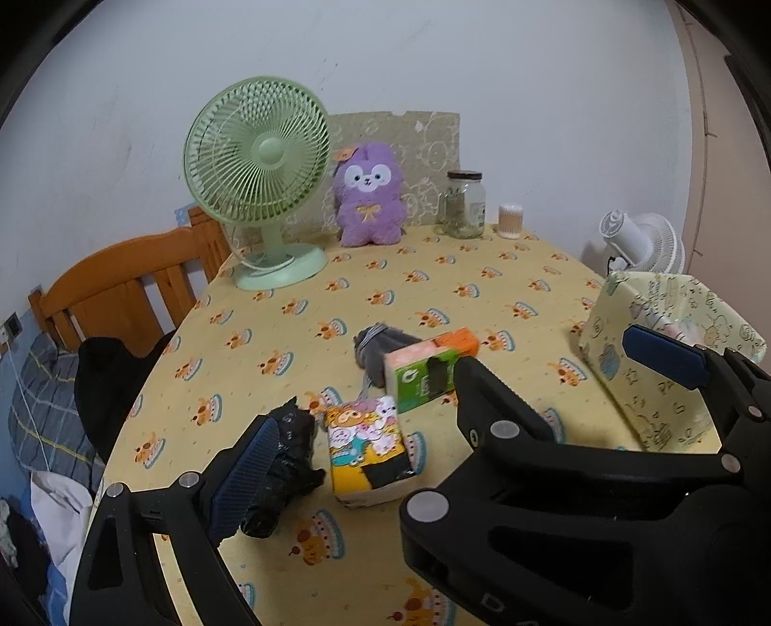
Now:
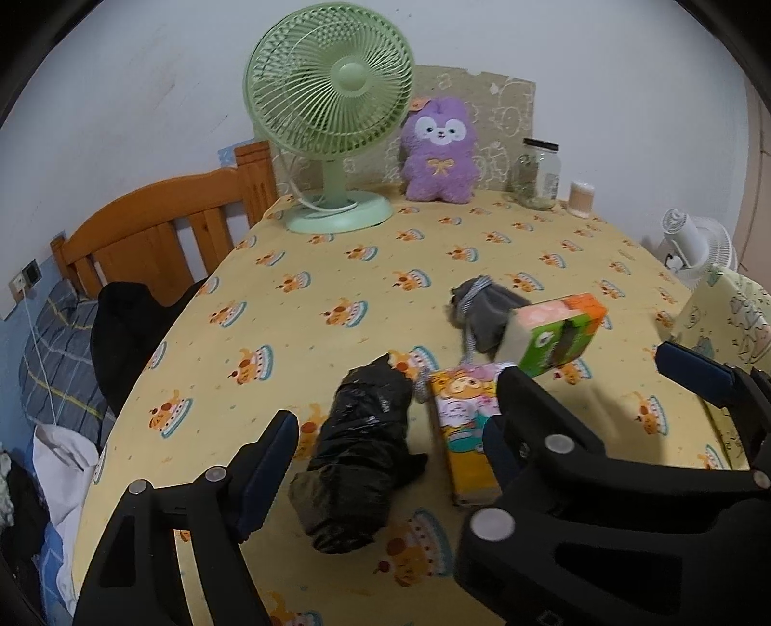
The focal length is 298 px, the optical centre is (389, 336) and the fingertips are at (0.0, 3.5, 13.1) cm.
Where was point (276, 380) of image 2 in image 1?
[224, 420]
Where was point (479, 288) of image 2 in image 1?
[371, 335]
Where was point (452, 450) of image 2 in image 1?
[334, 465]
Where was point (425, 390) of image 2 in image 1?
[324, 421]
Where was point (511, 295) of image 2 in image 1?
[401, 338]
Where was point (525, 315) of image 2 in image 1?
[393, 358]
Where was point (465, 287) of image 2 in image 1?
[361, 335]
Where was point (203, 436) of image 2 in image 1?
[175, 465]
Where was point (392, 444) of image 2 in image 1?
[293, 462]
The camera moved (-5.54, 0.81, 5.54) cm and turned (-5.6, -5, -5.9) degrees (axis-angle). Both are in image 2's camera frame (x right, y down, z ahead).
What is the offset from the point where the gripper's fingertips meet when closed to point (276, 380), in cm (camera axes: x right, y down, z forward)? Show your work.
Match in image 1: (224, 420)
Lens distortion: too large to triangulate
Depth by eye ≈ 19.2 cm
Right of the camera ≈ -7.7 cm
Down from the camera ≈ 3.0 cm
Offset = (right, down, depth) - fingertips = (-7.7, 3.0, 19.2) - (0.0, 3.5, 13.1) = (-7.7, -0.5, 6.1) cm
Would the fingertips close on that exact spot? no
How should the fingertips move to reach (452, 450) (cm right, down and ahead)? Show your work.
Match in image 1: (334, 465)
Lens distortion: too large to triangulate
Depth by eye ≈ 12.8 cm
Right of the camera ≈ 2.9 cm
Down from the camera ≈ 5.3 cm
Offset = (right, down, depth) - fingertips = (2.9, 5.3, 12.8) - (0.0, 3.5, 13.1) = (2.9, 1.8, -0.3) cm
Would the fingertips close on that exact spot? maybe
